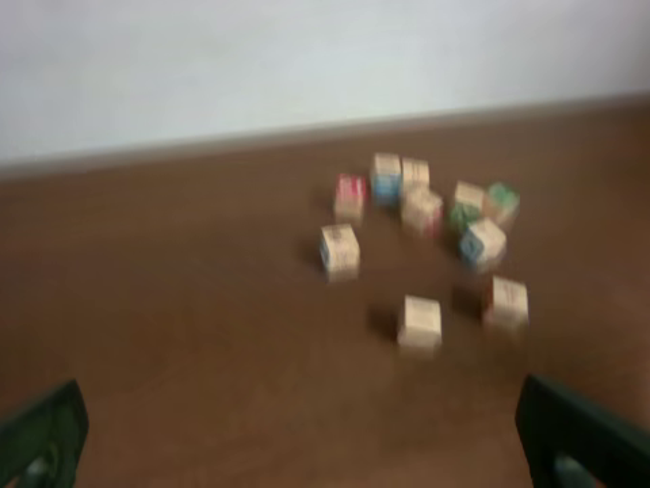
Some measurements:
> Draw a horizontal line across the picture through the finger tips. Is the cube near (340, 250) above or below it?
Above.
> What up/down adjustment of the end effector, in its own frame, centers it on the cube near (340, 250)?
Down 11.6 cm.
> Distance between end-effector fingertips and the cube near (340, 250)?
32.7 cm.
